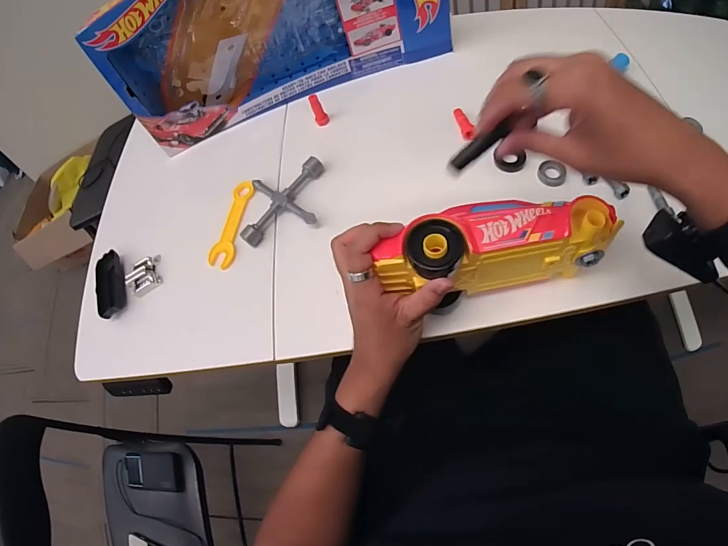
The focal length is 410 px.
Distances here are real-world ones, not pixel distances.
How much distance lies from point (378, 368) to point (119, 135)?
1.45m

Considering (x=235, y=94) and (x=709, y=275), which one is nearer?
(x=709, y=275)

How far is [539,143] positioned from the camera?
241 mm

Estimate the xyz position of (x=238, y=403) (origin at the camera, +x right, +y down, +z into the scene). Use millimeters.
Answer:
(-404, 401, 1198)

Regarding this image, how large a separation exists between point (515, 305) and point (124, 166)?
754 mm

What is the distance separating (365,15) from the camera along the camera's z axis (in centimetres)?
51.3

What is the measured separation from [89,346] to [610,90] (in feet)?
2.32

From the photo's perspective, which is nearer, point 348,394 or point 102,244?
point 348,394

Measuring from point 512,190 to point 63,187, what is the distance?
1.80 meters

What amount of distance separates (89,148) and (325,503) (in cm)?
175.8

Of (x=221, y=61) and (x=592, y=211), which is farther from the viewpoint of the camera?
(x=221, y=61)

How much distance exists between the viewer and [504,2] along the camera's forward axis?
1.10 meters

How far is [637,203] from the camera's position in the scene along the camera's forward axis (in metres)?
0.41

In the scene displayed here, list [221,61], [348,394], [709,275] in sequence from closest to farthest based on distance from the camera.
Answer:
[709,275], [348,394], [221,61]

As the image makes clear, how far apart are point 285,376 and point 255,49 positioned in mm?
924

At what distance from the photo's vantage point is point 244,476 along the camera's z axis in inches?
38.99

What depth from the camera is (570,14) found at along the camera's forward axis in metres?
0.59

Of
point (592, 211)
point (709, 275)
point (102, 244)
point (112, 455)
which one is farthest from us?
point (112, 455)

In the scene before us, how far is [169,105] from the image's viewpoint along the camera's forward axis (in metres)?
0.59

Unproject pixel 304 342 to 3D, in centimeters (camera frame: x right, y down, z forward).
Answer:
(-6.7, 7.7, 45.2)

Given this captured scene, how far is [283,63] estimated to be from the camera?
0.64 m

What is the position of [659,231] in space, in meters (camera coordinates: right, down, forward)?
(0.214, -0.033, 0.242)

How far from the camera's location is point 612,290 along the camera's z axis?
0.40 metres
